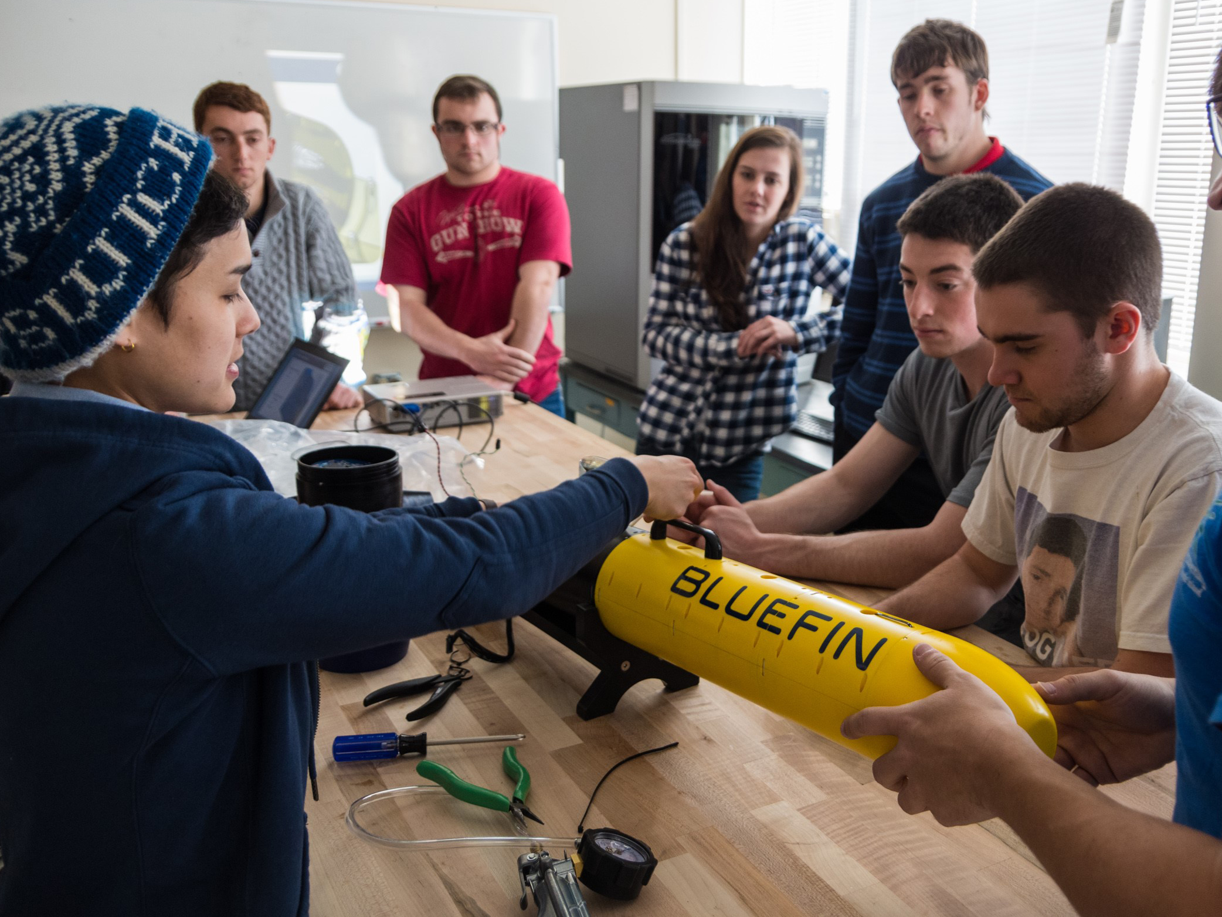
Prompt: The surface at <1192, 161> is how far from the camera?
Response: 2.75 m.

Prompt: distance from camera to the black cylindrical canister?
Response: 1.45 m.

Prompt: what is distance of the electronic device on table at <434, 401> to the camera
Response: 2.44 m.

Prompt: i need the depth for the clear plastic tubing at <444, 841>
Response: 1.17 m.

Prompt: How do the clear plastic bag and the blue-handled screwdriver compare, which is closer to the camera?
Response: The blue-handled screwdriver.

Prompt: What is the true 3D distance from the clear plastic bag at <295, 440> to the black cylindrical canister at <364, 495>?
Response: 0.76 m.

